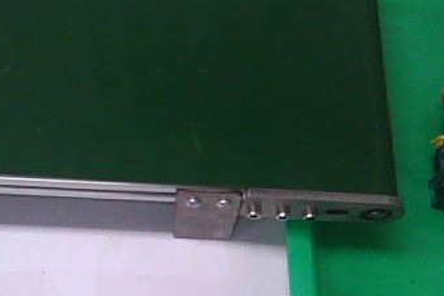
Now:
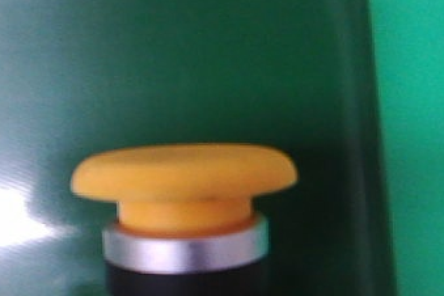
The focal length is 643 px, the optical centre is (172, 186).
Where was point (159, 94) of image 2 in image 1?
out of view
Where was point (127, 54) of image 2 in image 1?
out of view
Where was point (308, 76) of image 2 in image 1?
out of view
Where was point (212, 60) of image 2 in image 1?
out of view
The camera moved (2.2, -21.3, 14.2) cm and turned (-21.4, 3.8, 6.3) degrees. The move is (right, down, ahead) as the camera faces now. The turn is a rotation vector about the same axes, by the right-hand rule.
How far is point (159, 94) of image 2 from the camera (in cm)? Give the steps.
In image 1: out of view, so can't triangulate
Estimated depth ≈ 15.6 cm
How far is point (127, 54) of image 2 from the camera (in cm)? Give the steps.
In image 1: out of view, so can't triangulate
Estimated depth ≈ 15.6 cm
